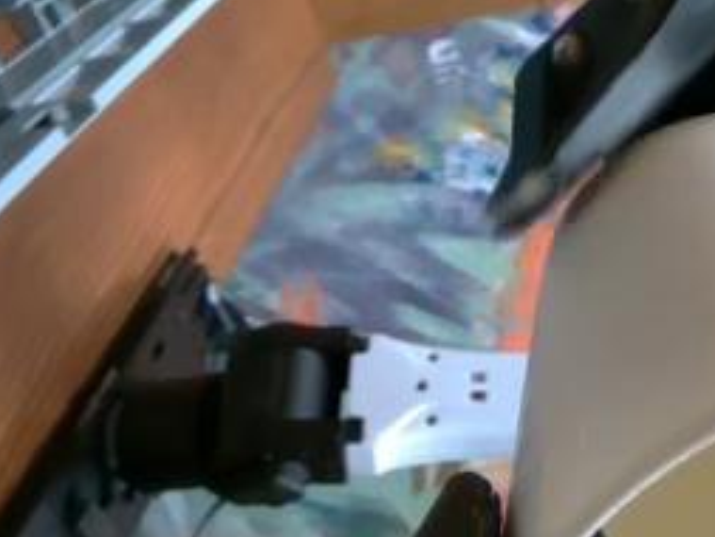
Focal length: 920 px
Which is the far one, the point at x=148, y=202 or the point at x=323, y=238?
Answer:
The point at x=323, y=238
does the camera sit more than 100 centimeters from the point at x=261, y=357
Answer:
No
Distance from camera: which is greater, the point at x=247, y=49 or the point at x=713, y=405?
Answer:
The point at x=247, y=49
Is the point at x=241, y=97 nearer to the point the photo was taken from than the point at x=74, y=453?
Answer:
No
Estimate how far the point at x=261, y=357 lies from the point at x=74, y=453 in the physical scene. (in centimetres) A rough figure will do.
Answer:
About 11 centimeters
